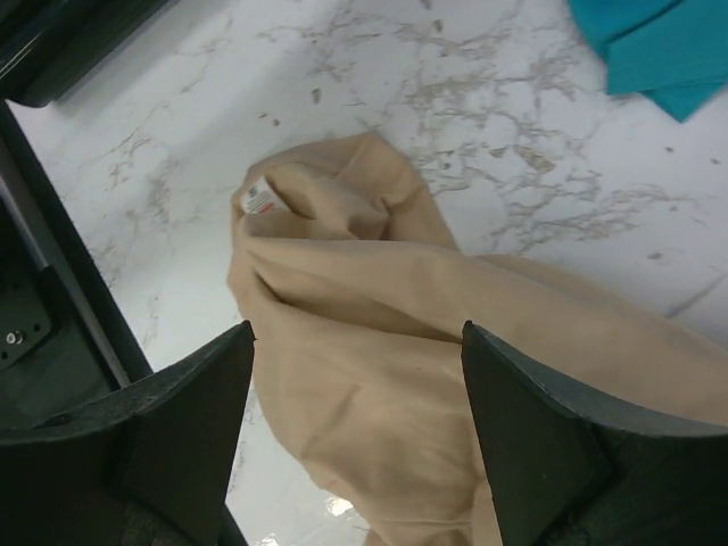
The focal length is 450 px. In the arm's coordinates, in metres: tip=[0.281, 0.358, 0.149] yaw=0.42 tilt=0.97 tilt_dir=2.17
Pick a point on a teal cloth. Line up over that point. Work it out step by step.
Teal cloth: at (663, 48)
Spot straight below the gripper: (399, 327)
Offset right in the image ≈ 0.135 m
Offset up in the image ≈ 0.141 m
Image right, in the arm's axes = (cos(yaw), sin(yaw)) = (cos(0.42), sin(0.42)) = (0.913, 0.408)
Image up, in the arm's axes = (-sin(yaw), cos(yaw)) = (-0.408, 0.913)
Move = offset right · image right + offset up · image up = 0.135 · (0.913, 0.408) + 0.141 · (-0.408, 0.913) = (0.066, 0.184) m
Goal = tip + move = (0.281, 0.358) + (0.066, 0.184) = (0.347, 0.542) m
Distance to move = √(0.066² + 0.184²) = 0.195 m
Lined up before the move (within 0.02 m)? 0.195 ≥ 0.02, so no
